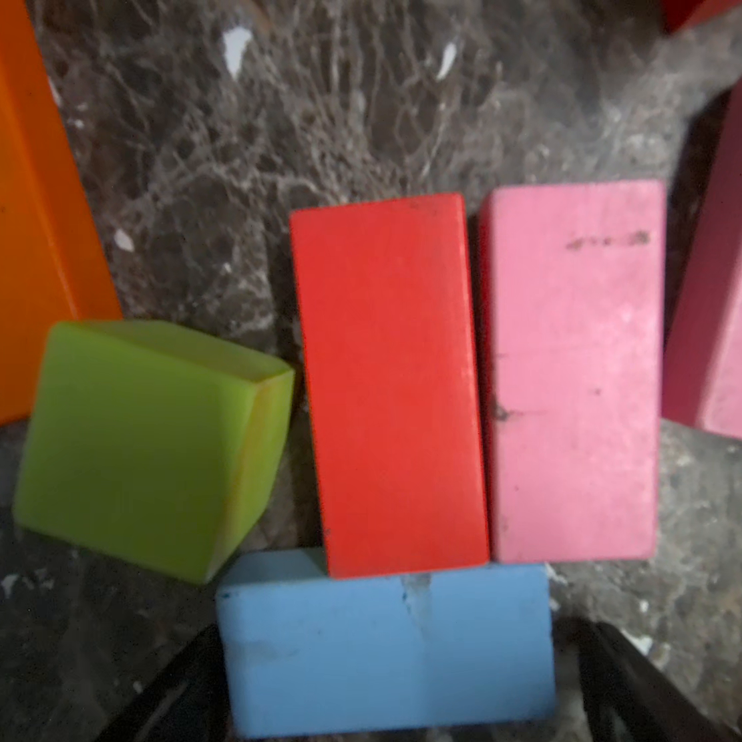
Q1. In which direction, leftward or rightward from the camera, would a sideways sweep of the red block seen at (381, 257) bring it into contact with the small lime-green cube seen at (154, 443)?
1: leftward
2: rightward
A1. 1

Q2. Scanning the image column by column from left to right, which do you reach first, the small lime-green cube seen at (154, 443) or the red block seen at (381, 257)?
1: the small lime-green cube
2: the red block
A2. 1

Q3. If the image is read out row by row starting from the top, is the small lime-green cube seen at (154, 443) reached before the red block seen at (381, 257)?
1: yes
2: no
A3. 2

